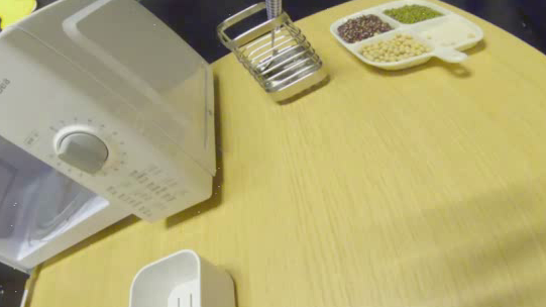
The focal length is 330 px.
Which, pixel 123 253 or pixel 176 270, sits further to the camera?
pixel 123 253

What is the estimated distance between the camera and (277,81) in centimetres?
37.7

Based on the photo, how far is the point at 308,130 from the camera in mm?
348

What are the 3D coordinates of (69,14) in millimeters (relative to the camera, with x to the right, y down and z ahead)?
(-146, -144, 202)

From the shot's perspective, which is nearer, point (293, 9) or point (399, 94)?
point (399, 94)

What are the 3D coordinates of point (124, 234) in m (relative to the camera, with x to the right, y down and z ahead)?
(-0.182, 0.109, 0.354)

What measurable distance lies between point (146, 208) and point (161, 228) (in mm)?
60

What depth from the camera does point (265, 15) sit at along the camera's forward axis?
24.19 inches

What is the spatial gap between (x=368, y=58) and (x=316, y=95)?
0.290ft

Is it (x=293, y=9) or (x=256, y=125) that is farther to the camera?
(x=293, y=9)

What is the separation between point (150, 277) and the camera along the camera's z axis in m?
0.220

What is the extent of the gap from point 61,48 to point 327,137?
25.3cm

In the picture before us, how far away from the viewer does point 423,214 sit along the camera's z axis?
0.226 m

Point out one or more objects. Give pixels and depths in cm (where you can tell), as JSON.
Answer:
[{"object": "white rectangular dish", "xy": [159, 304], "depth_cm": 21.8}, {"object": "wire rack", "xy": [275, 52]}, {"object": "wooden bench", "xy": [447, 193], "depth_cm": 22.9}, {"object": "microwave oven", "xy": [89, 122], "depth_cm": 20.6}]

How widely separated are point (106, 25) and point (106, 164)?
0.469 ft

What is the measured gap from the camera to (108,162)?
232 millimetres

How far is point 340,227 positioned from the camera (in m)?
0.250

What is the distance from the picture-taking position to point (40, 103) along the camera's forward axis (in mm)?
182
